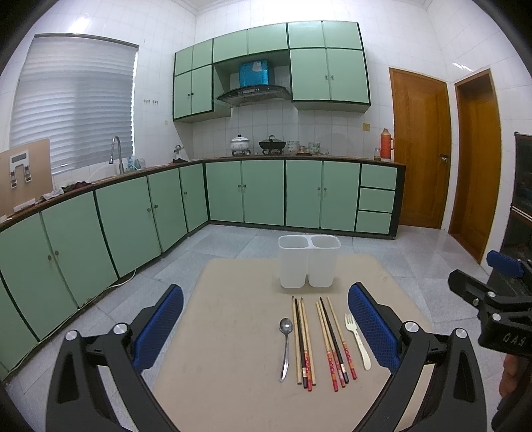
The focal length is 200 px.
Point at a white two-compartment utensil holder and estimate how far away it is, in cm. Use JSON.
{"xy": [313, 255], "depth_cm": 45.5}
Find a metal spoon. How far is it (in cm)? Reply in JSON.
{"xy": [285, 326], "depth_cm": 37.9}
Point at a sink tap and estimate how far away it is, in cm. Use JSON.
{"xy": [120, 165], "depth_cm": 146.6}
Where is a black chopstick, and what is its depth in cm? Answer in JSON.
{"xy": [340, 360], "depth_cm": 28.5}
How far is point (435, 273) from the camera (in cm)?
117.8
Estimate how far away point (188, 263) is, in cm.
155.3
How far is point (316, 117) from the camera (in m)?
2.05
